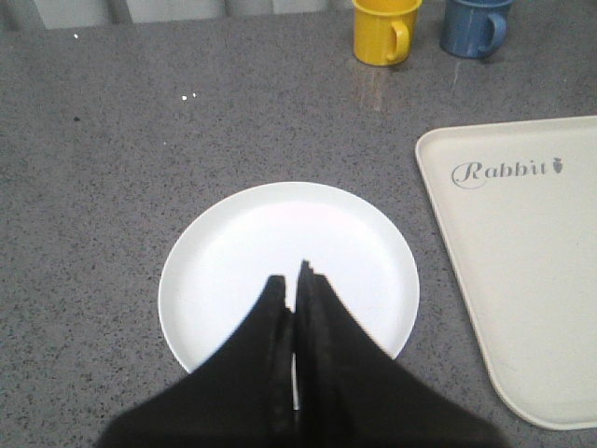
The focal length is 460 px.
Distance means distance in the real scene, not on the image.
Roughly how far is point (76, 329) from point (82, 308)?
16 millimetres

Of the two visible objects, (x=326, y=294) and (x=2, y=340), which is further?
(x=2, y=340)

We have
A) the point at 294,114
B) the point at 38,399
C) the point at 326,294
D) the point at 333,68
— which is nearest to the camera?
the point at 326,294

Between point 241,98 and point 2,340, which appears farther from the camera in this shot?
point 241,98

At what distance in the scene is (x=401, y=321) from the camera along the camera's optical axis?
1.018 ft

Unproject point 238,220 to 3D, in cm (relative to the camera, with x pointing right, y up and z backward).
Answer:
(-5.1, -1.5, -38.3)

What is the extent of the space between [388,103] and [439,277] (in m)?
0.217

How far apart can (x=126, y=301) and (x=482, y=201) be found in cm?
29.5

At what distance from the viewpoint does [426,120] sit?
0.463 meters

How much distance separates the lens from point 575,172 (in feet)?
1.309

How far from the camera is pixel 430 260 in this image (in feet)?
1.161

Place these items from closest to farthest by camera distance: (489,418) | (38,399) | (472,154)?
(489,418)
(38,399)
(472,154)

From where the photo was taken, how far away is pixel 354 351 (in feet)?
0.263

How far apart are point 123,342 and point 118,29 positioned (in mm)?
468

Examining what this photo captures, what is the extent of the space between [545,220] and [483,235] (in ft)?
0.172

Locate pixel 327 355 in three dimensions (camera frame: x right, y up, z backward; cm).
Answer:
(0.5, -2.6, -7.9)

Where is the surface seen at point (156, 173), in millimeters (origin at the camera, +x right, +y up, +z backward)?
(-136, 29, -435)

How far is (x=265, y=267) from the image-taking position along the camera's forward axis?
1.176 ft

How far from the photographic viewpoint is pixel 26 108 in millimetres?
516

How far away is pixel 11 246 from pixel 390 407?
1.341 ft

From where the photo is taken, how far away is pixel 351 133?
1.505 ft

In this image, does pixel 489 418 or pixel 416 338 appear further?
pixel 416 338

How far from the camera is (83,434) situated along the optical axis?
0.932ft
